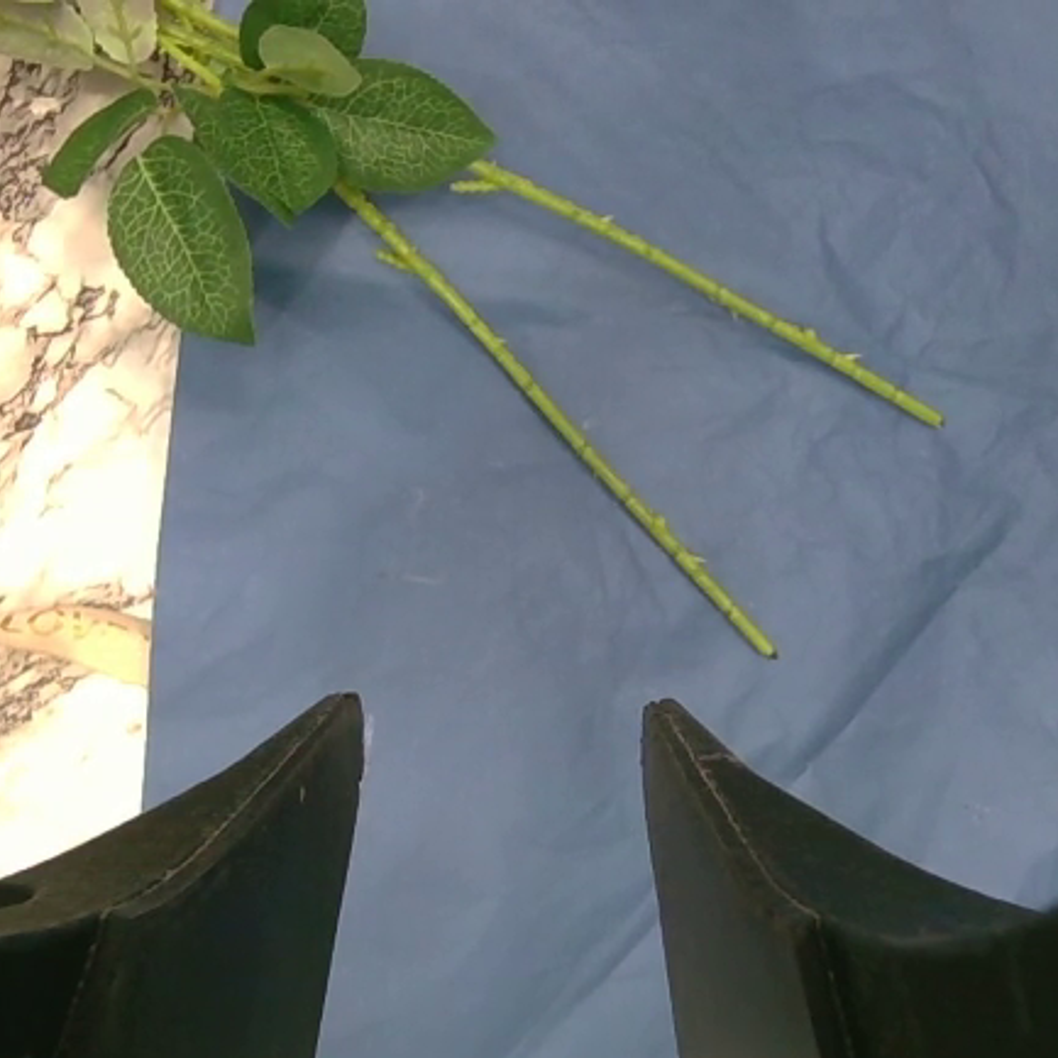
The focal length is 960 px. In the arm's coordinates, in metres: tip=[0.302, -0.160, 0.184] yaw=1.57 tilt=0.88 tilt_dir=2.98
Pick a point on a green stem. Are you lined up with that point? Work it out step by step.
Green stem: pixel (399, 255)
Going straight down, the gripper lands at: (427, 650)
Error right in the picture ≈ -0.008 m
Error up in the picture ≈ 0.126 m
Picture right, in the arm's axes = (cos(yaw), sin(yaw)) = (cos(1.57), sin(1.57)) = (0.001, 1.000)
Picture up, in the arm's axes = (-sin(yaw), cos(yaw)) = (-1.000, 0.001)
Move = error right · picture right + error up · picture up = -0.008 · (0.001, 1.000) + 0.126 · (-1.000, 0.001) = (-0.126, -0.008) m
Target = tip + move = (0.302, -0.160) + (-0.126, -0.008) = (0.176, -0.168) m
Distance to move = √((-0.126)² + (-0.008)²) = 0.126 m
Lined up (within 0.02 m)? 0.126 ≥ 0.02, so no
